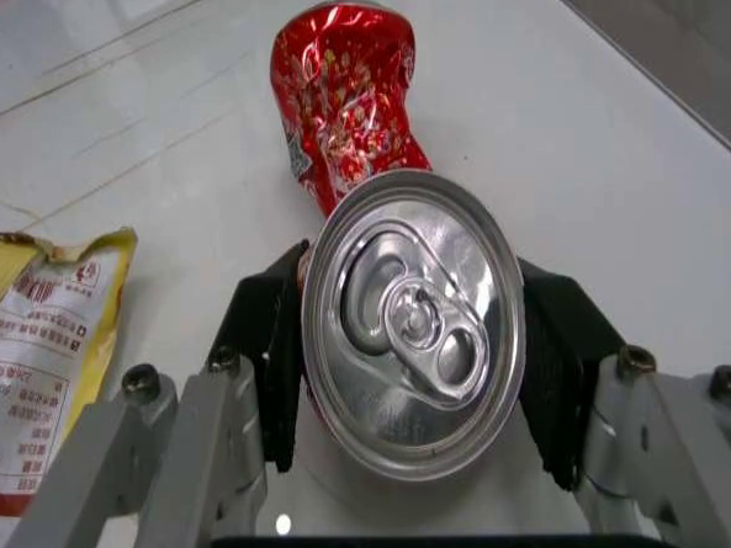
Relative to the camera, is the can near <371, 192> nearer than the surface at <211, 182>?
yes
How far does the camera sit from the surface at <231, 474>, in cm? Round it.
Looks like 7 centimeters.
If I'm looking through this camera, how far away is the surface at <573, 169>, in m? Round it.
Its depth is about 0.15 meters.
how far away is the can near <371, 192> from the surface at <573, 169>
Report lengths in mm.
About 86 millimeters, straight-line.
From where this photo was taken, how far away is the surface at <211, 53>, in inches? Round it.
The depth is 10 inches.
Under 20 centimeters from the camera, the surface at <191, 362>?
yes
